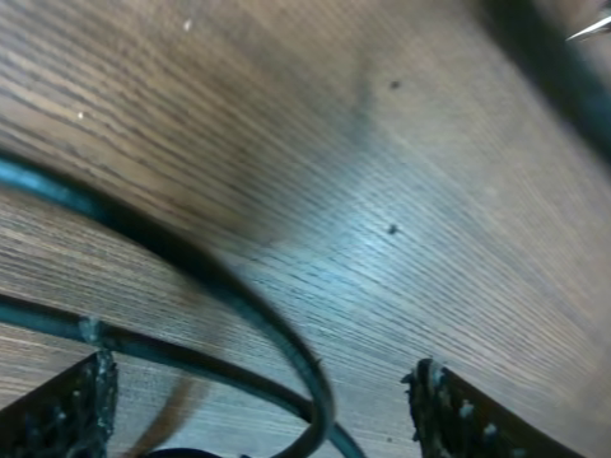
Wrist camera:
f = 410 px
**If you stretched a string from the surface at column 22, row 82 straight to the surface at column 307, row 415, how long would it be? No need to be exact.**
around 16 cm

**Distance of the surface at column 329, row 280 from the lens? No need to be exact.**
around 15 cm

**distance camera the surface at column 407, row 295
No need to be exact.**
around 18 cm

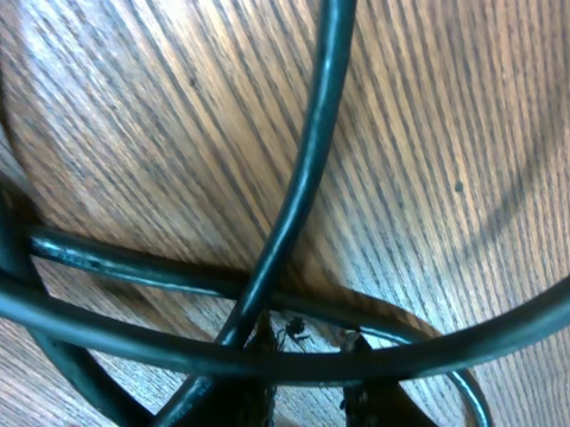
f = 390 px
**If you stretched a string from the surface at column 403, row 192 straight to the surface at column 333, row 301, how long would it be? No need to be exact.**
around 3 cm

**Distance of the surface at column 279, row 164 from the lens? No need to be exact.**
around 8 cm

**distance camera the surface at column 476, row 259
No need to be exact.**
around 9 cm

